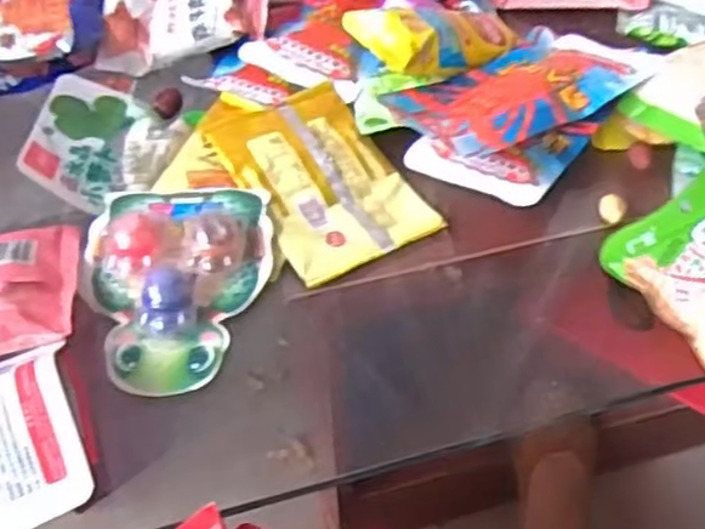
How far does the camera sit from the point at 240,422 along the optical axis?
0.99m

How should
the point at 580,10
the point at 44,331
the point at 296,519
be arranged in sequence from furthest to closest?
the point at 296,519 > the point at 580,10 > the point at 44,331

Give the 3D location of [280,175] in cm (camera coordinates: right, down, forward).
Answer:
(-4.8, -6.0, 55.2)

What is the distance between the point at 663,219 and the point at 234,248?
272mm

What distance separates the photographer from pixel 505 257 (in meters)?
0.55

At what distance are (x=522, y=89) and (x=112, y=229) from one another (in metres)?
0.29

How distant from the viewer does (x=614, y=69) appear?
0.59 metres

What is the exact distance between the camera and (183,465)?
3.081 ft

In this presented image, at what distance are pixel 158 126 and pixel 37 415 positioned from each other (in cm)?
25.0

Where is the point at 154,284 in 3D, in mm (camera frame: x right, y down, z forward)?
(-114, 12, 478)

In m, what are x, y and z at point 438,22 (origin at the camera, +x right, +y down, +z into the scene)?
(0.061, -0.172, 0.582)

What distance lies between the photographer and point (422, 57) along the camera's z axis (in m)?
0.58

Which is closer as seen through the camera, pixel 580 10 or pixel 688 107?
pixel 688 107

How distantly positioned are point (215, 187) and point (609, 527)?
0.54 metres

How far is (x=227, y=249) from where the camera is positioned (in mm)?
504

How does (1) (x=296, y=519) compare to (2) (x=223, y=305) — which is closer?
(2) (x=223, y=305)

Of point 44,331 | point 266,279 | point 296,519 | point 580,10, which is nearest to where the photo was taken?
point 44,331

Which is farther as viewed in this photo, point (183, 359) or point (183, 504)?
point (183, 504)

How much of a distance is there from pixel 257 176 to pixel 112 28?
20.5 cm

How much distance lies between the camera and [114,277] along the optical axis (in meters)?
0.50

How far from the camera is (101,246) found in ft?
1.67

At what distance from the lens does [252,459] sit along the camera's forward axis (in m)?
0.99

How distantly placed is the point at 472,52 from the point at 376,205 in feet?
0.48
